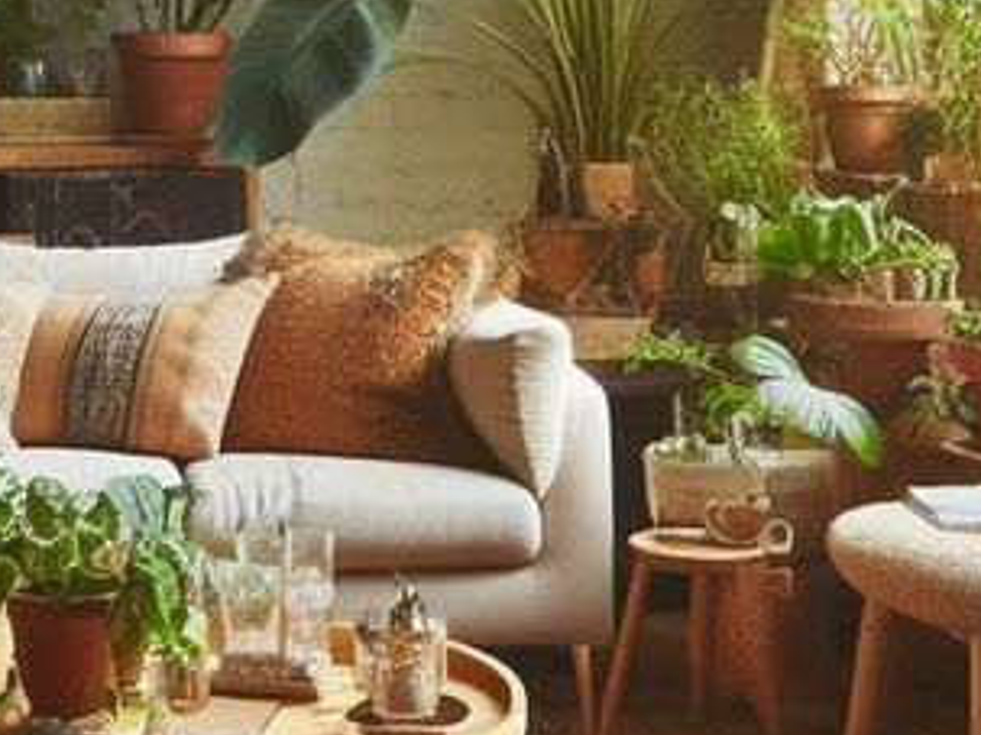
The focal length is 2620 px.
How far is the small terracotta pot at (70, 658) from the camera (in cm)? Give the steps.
Endpoints: (63, 601), (63, 722)
Actual span: about 14.8 cm
Span in pixels = 722 - 601 = 121 px
Distance = focal length * actual span / span in pixels = 2620 * 14.8 / 121 = 320.5 cm
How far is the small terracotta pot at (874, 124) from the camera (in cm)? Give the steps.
Endpoints: (815, 102), (921, 102)
Actual span: about 21.7 cm
Span in pixels = 921 - 815 = 106 px
Distance = focal length * actual span / span in pixels = 2620 * 21.7 / 106 = 536.4 cm
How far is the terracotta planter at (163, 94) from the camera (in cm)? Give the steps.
Endpoints: (111, 49), (231, 49)
Actual span: about 28.2 cm
Span in pixels = 231 - 111 = 120 px
Distance = focal length * actual span / span in pixels = 2620 * 28.2 / 120 = 615.7 cm
